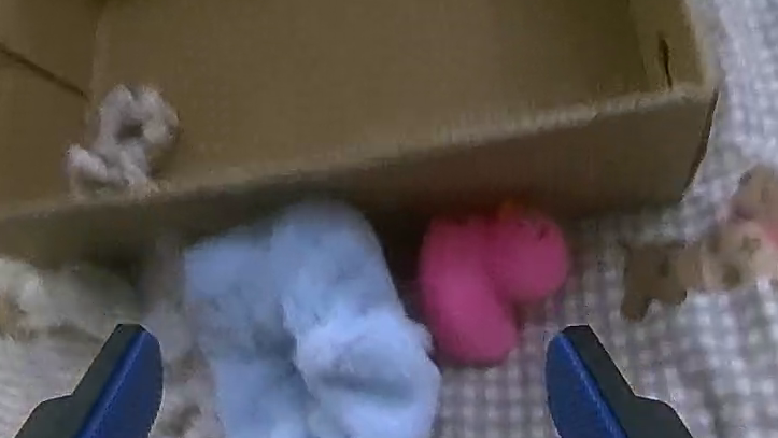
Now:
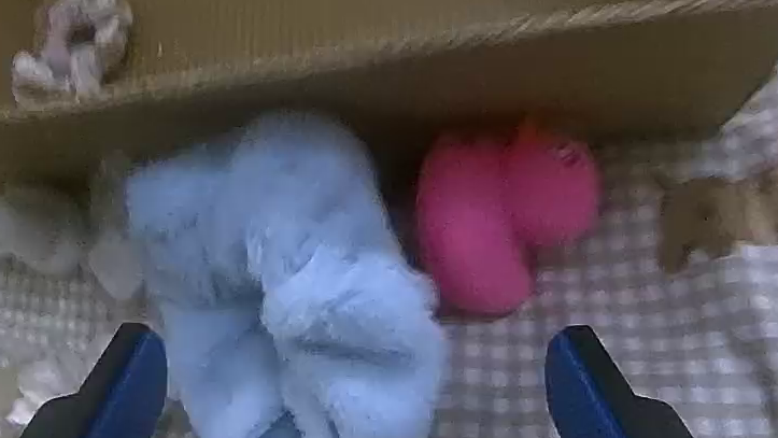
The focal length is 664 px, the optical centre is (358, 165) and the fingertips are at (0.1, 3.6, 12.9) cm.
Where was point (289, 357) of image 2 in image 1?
[315, 391]
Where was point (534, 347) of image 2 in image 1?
[520, 388]
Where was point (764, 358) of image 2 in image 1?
[710, 387]
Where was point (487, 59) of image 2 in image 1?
[463, 157]
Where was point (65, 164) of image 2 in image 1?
[120, 246]
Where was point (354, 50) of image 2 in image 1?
[363, 148]
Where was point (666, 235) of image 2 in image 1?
[629, 290]
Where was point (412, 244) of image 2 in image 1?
[415, 305]
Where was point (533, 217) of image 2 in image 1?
[514, 281]
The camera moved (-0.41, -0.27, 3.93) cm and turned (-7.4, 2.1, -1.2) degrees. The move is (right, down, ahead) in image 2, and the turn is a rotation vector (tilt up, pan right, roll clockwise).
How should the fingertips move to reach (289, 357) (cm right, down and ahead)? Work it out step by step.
In image 1: (315, 391)
Lens distortion: too large to triangulate
Depth ≈ 12.7 cm
Right of the camera ≈ -1.4 cm
Down from the camera ≈ 3.8 cm
Offset = (right, down, depth) − fingertips = (-1.4, 3.8, 12.7) − (0.1, 3.6, 12.9) = (-1.5, 0.2, -0.2) cm
Would closing now pinch that exact spot? yes
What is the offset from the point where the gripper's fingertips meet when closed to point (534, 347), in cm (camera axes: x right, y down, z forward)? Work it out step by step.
In image 1: (520, 388)
Lens distortion: too large to triangulate
Depth ≈ 16.5 cm
Right of the camera ≈ 4.6 cm
Down from the camera ≈ 4.7 cm
Offset = (right, down, depth) − fingertips = (4.6, 4.7, 16.5) − (0.1, 3.6, 12.9) = (4.5, 1.1, 3.6) cm
Would closing now pinch that exact spot? no
